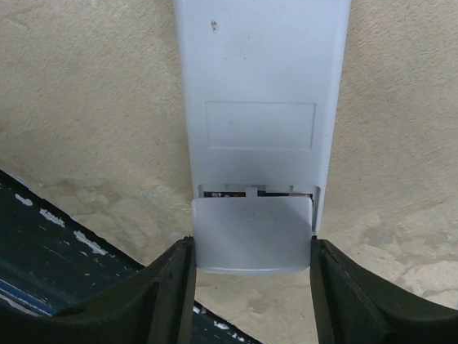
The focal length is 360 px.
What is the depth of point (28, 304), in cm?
19.6
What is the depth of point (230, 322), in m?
0.21
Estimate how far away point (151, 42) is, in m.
0.13
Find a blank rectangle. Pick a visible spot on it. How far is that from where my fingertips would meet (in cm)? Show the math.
Where the fingertips would meet: at (255, 239), depth ≈ 14.8 cm
Blank rectangle: at (254, 126), depth ≈ 12.3 cm
Forward = object depth - fingertip depth = 12.3 - 14.8 = -2.5 cm
Right of the fingertips ≈ 0.0 cm
Down from the fingertips ≈ -4.3 cm
Distance = sqrt(forward^2 + right^2 + down^2) = sqrt((-2.5)^2 + 0.0^2 + (-4.3)^2) = 5.0 cm
